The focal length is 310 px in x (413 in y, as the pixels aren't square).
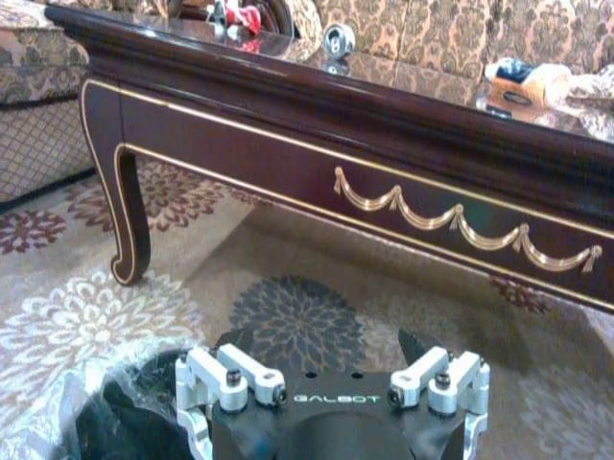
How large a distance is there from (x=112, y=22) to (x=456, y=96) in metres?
0.628

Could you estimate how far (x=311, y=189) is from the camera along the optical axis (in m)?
0.598

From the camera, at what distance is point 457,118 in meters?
0.458

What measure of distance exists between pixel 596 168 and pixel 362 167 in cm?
33.1

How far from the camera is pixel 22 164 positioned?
96.4cm

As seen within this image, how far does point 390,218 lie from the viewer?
1.867 feet

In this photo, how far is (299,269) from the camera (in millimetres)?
1012

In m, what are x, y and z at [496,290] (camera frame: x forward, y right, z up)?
(1.097, 0.656, -0.155)

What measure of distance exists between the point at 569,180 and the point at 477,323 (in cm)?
58.0

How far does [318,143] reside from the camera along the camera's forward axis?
56.7 cm

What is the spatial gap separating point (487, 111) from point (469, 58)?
1.740 m

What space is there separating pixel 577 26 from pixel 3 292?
261.8 centimetres

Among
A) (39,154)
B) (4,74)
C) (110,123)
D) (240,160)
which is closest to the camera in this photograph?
(240,160)

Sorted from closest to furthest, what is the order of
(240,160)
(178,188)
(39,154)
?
(240,160) < (39,154) < (178,188)

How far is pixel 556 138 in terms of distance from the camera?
431 mm

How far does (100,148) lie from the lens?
2.354 ft

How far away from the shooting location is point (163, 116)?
2.114 ft

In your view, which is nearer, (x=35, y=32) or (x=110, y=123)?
(x=110, y=123)

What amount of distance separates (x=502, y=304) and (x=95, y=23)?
1.242 m

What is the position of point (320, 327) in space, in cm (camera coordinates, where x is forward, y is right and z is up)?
(83.8, 2.6, -19.1)

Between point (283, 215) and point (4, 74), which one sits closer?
point (4, 74)

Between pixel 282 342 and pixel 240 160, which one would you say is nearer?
pixel 240 160

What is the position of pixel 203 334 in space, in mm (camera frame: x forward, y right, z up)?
(758, -263, -188)
